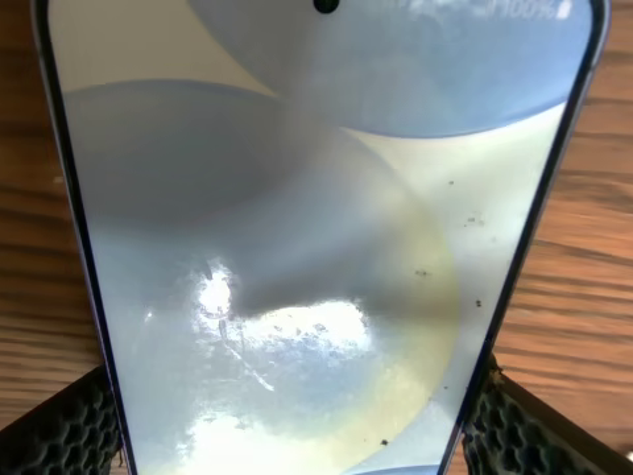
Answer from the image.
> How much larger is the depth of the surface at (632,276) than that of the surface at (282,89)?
3.8 centimetres.
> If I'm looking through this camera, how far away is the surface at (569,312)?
10.8 centimetres.
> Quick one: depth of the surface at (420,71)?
6.9 centimetres.
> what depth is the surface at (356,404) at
10.0 centimetres.
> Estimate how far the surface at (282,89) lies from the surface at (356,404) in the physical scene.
7.1 centimetres.
